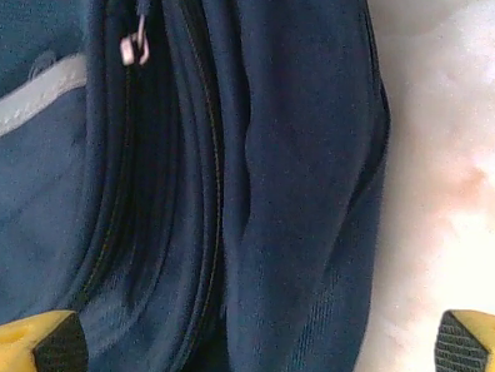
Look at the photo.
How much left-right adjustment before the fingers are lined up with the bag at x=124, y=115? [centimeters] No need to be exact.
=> Close to 4 centimeters to the left.
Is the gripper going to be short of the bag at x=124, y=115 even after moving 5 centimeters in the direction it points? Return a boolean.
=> true
